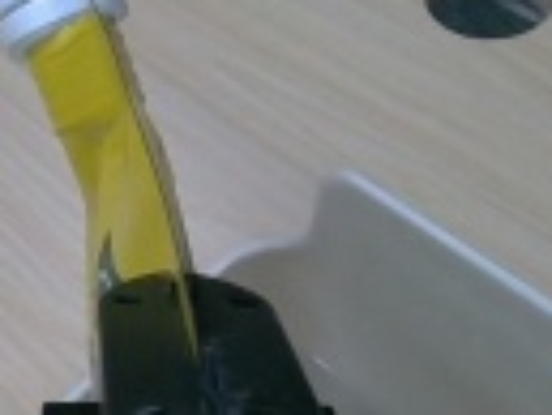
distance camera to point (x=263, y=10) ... 41 cm
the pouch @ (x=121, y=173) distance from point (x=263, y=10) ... 29 cm
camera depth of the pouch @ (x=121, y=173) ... 12 cm
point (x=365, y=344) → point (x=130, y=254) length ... 17 cm
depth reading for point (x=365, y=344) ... 29 cm
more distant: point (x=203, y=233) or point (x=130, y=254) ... point (x=203, y=233)
